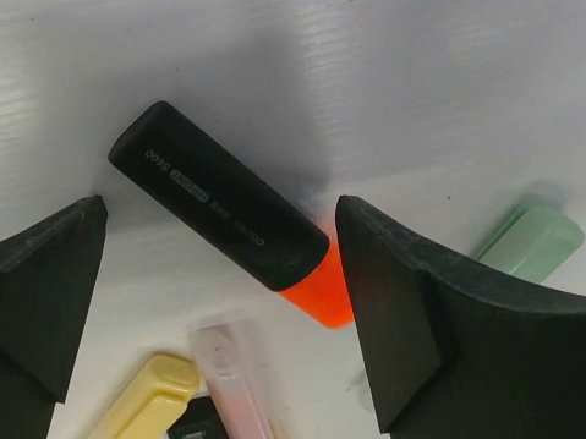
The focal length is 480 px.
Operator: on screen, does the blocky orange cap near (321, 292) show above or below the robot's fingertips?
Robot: Below
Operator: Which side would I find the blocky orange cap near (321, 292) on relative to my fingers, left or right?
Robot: Right
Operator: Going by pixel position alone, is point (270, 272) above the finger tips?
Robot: No
